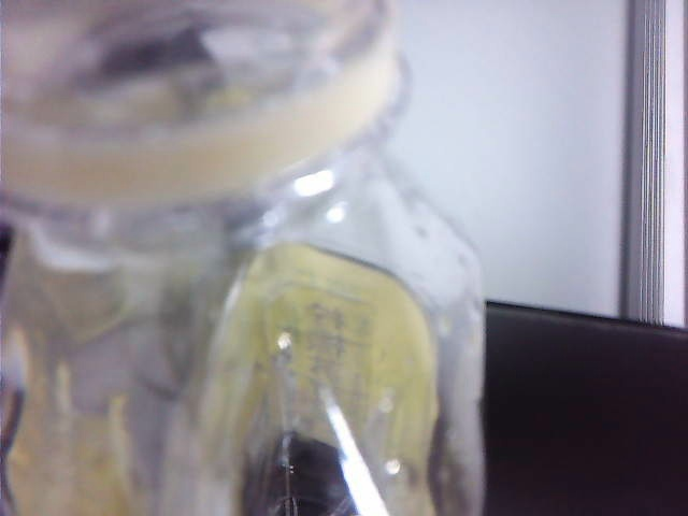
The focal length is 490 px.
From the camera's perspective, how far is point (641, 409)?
0.702 ft

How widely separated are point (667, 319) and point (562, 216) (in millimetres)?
91

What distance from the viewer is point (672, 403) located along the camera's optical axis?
21.5cm

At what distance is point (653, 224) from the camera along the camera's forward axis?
1.078 feet

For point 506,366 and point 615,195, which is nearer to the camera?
point 506,366

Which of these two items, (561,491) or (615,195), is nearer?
(561,491)

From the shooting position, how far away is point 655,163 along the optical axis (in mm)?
339

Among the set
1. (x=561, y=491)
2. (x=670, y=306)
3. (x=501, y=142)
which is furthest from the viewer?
(x=501, y=142)

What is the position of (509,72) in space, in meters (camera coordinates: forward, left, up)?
(0.370, -0.120, 0.139)

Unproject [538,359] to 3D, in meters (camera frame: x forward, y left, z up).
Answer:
(0.217, -0.083, -0.046)

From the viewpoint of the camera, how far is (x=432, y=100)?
14.32 inches

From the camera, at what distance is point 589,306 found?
0.329 meters

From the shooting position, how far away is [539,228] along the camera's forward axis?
0.342 metres

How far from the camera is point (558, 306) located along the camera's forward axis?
0.329m

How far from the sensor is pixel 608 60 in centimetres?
37.2

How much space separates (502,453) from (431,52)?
0.291 metres

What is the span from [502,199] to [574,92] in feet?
0.336

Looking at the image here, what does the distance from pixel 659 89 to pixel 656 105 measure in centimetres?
1.3

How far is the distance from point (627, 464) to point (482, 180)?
0.666 ft

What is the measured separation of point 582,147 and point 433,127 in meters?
0.108

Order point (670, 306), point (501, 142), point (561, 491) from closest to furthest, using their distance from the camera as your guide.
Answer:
1. point (561, 491)
2. point (670, 306)
3. point (501, 142)

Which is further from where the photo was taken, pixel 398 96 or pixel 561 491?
pixel 398 96

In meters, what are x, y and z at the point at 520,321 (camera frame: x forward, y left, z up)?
(0.221, -0.077, -0.030)
